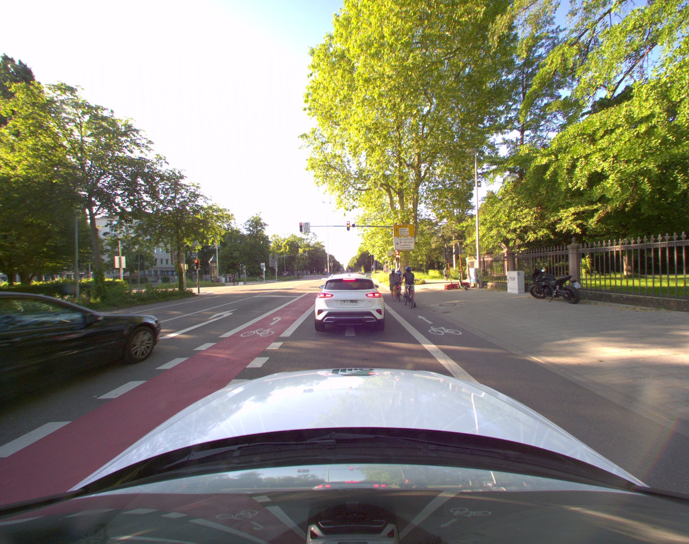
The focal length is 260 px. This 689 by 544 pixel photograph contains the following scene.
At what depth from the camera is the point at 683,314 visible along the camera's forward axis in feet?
20.1

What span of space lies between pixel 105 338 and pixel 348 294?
14.5 ft

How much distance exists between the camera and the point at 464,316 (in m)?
8.31

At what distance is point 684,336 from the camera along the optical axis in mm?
4775

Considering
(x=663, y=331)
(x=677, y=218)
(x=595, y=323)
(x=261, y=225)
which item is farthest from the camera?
(x=261, y=225)

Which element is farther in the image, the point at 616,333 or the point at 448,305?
the point at 448,305

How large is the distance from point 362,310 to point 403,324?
6.26ft

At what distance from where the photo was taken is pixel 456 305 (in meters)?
10.7

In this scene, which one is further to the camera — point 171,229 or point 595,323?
point 171,229

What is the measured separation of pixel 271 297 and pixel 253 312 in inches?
224

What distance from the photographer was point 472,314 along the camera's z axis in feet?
28.0

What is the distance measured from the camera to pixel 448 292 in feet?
50.6

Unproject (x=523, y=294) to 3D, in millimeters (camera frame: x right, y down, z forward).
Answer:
(7636, 1048, 11282)

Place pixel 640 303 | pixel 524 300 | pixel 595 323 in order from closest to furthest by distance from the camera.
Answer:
1. pixel 595 323
2. pixel 640 303
3. pixel 524 300

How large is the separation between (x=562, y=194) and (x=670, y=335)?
6208 mm

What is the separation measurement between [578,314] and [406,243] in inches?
618

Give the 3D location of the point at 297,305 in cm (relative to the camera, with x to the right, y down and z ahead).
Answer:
(-236, 160, 1179)

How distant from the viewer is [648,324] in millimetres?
5610

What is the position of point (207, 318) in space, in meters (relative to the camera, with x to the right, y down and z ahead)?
(-4.95, 1.65, 9.01)

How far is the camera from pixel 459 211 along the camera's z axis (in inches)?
912

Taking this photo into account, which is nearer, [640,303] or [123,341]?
[123,341]

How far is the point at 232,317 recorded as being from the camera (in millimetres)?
9066

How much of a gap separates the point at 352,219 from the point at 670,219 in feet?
93.5
